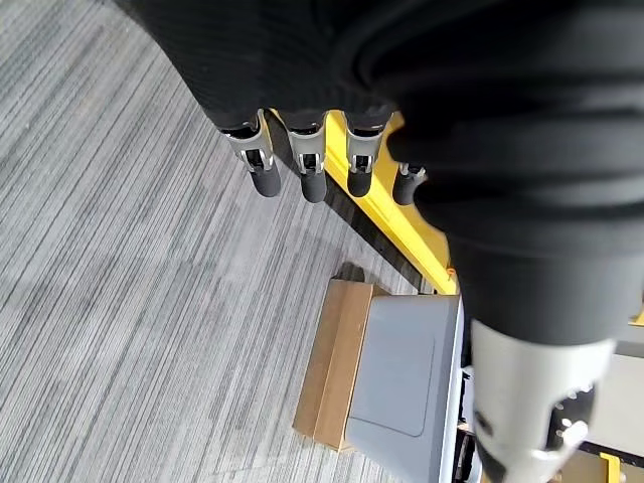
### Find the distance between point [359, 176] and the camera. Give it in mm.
The camera is 164mm from point [359, 176].

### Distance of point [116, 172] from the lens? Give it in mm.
487mm, roughly.

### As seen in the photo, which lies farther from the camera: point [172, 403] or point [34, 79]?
Point [172, 403].

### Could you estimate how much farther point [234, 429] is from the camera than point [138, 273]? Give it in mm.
Point [234, 429] is farther by 148mm.

